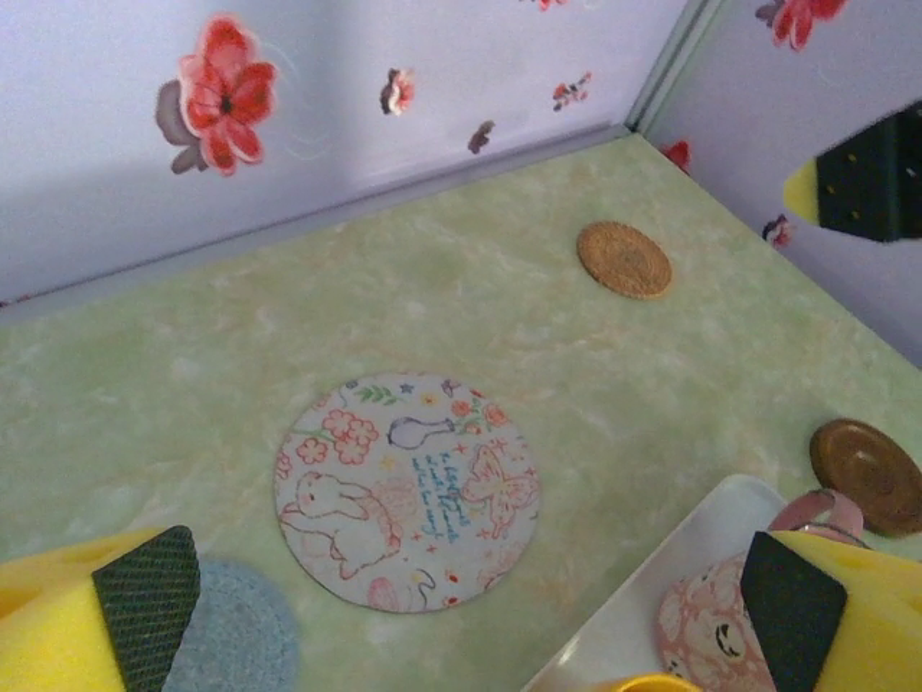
Input: Should the camera pan left to bring the white tray near <612, 648> to the centre of the shot?
Output: No.
Input: Taking x to grow rightward, would the offset dx = x_object - x_centre for the small blue coaster near <238, 648> be positive or negative?
Output: Negative.
